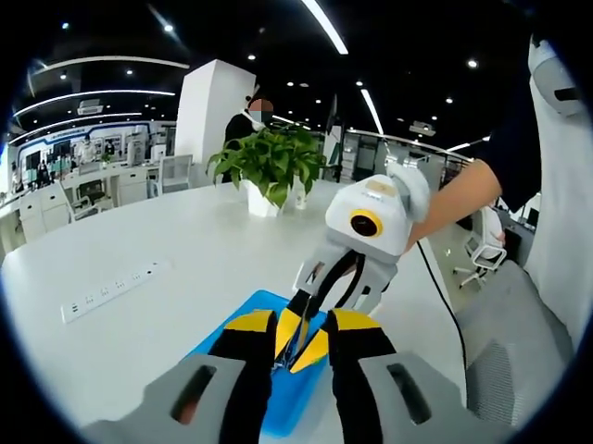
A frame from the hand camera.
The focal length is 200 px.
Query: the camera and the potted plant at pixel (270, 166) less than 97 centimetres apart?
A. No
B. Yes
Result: B.
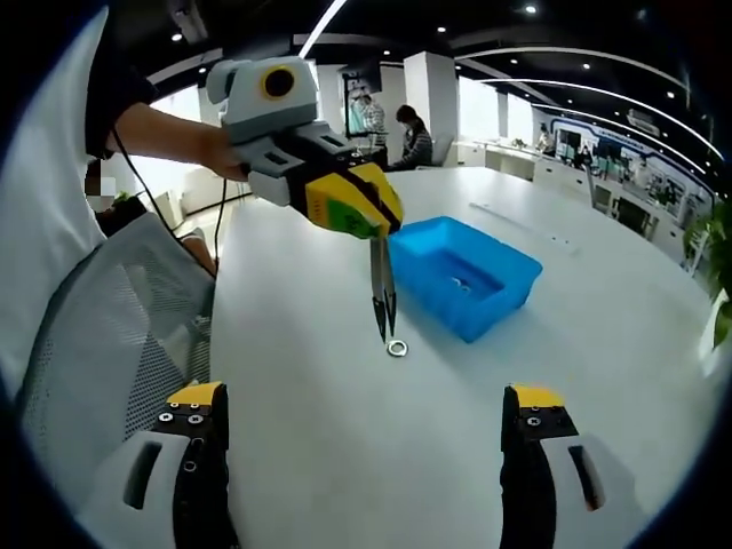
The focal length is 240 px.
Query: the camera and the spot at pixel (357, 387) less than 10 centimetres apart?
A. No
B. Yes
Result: A.
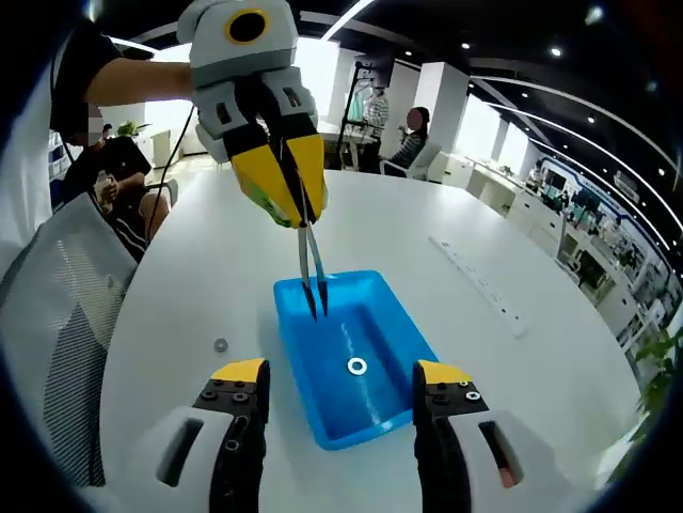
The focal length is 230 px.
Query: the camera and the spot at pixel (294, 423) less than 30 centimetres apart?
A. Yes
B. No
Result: A.
